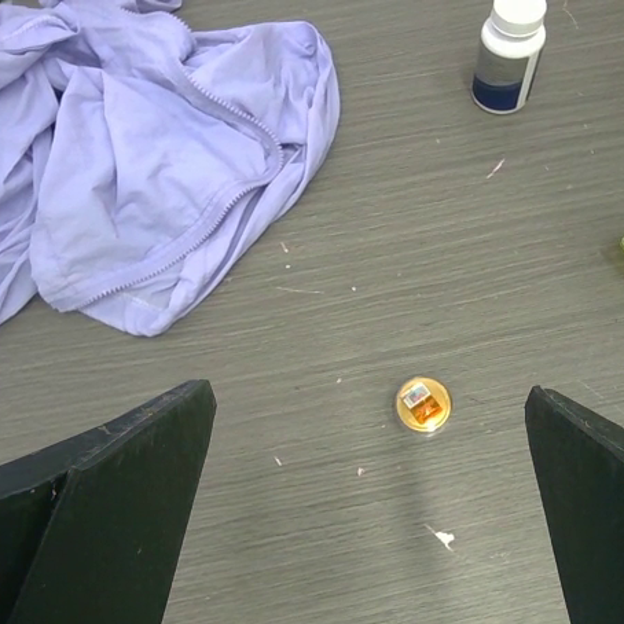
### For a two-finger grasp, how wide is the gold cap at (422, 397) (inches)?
1.5 in

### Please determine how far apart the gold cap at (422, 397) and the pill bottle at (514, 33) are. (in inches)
10.9 in

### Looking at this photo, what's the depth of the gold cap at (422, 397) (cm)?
36.3 cm

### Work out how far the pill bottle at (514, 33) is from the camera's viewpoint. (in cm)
39.7 cm

